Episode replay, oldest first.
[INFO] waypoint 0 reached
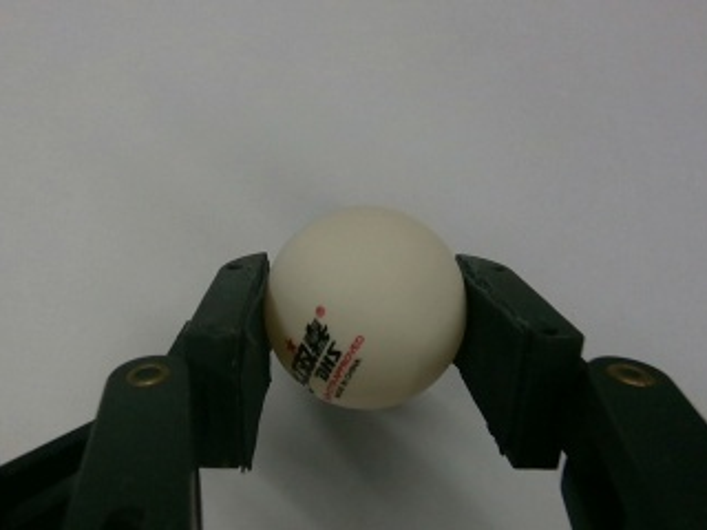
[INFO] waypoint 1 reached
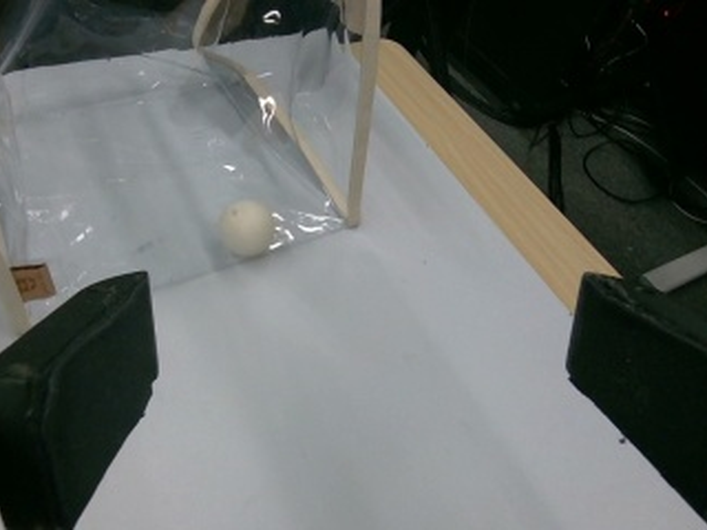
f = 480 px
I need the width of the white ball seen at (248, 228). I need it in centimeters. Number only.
3.7
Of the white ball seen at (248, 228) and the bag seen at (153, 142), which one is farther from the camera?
bag
